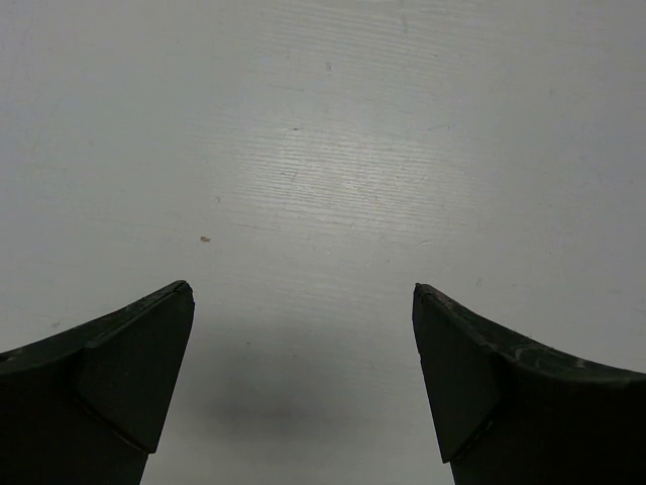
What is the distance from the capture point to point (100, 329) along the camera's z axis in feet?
0.312

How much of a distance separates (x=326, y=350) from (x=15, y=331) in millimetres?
219

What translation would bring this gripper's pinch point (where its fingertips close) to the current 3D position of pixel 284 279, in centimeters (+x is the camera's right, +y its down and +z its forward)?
(-1.7, 0.7, 13.3)

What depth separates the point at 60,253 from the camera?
10.92 inches

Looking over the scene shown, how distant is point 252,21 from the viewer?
284 millimetres

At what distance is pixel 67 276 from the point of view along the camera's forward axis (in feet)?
0.909

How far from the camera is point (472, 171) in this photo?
0.288 meters

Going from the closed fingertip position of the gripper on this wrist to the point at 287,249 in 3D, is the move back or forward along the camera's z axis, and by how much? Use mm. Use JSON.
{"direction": "forward", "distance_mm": 133}

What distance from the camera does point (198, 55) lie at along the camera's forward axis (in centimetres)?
28.3

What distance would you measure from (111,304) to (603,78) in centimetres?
39.6

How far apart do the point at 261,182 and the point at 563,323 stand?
24.3 centimetres

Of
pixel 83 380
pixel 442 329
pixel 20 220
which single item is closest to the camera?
pixel 83 380

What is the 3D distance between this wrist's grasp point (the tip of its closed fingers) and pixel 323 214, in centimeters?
14.0

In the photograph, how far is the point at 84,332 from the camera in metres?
0.093

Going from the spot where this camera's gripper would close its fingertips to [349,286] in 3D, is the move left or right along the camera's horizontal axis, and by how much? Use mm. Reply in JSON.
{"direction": "right", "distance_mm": 30}

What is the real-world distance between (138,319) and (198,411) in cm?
20.2

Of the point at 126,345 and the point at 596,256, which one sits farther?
the point at 596,256

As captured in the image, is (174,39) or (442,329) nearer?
(442,329)

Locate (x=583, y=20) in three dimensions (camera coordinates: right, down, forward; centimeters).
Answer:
(20.1, -16.8, 29.3)

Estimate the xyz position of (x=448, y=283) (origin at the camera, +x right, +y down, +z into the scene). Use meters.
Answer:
(0.096, 0.027, 0.286)

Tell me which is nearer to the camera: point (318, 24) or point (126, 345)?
point (126, 345)

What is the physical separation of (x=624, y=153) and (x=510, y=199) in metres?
0.095

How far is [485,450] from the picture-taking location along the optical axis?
8.5cm

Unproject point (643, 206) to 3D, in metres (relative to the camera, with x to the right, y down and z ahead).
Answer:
(0.244, -0.030, 0.292)

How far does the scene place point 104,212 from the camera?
279mm

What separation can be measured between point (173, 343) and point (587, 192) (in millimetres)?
305

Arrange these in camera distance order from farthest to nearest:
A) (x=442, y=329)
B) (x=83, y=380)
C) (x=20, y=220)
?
(x=20, y=220) → (x=442, y=329) → (x=83, y=380)
